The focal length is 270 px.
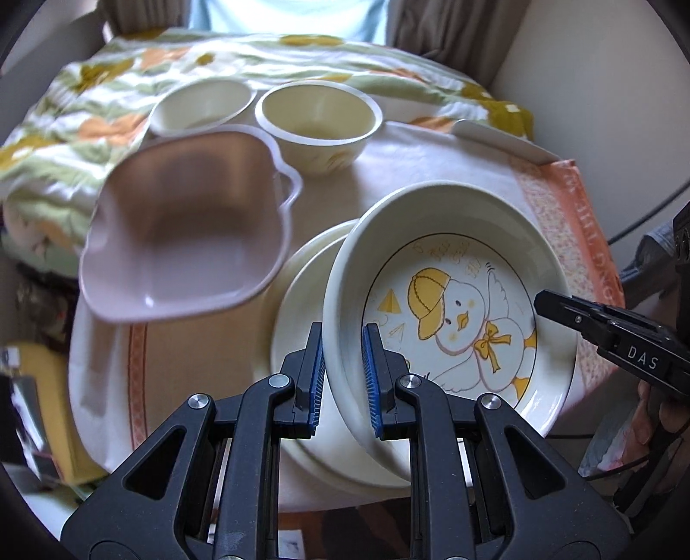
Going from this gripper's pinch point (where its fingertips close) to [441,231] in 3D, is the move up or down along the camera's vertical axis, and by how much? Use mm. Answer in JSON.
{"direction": "up", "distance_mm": 56}

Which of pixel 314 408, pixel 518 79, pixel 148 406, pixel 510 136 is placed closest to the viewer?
pixel 314 408

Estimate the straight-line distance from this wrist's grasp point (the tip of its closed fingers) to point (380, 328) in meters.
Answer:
0.019

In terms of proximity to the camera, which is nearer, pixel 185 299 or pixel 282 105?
pixel 185 299

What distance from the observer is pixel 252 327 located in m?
0.176

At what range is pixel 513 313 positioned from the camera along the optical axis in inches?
6.09

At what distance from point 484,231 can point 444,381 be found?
105 millimetres

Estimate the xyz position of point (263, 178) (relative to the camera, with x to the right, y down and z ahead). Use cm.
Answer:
(-6.2, -6.5, 18.8)

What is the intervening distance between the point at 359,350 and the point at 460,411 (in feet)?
0.202

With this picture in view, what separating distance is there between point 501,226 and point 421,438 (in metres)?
0.160

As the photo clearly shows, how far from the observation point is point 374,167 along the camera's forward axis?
27.1cm

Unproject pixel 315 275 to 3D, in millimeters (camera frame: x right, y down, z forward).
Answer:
(-18, 7, 158)

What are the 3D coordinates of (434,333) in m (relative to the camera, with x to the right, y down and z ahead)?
(0.050, 0.039, 0.141)

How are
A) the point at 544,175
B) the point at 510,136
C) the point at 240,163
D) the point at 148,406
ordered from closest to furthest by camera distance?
the point at 148,406 → the point at 240,163 → the point at 510,136 → the point at 544,175

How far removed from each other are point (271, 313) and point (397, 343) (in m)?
0.075

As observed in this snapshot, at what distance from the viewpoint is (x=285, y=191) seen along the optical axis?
16.4 cm

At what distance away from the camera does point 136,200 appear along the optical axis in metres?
0.168

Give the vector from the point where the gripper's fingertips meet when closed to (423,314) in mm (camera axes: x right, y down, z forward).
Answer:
(45, -6, 13)

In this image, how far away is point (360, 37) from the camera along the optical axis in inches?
41.77

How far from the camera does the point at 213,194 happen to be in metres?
0.210

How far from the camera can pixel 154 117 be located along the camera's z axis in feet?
0.599

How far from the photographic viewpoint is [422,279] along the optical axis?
152 millimetres

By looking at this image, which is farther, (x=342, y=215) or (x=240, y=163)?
(x=342, y=215)

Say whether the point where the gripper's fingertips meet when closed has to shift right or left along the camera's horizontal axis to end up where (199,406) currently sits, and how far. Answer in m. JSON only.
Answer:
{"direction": "left", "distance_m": 0.043}

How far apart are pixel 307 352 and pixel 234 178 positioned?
17.2cm

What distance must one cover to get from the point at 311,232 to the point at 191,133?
13.4 centimetres

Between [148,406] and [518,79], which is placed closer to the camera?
[148,406]
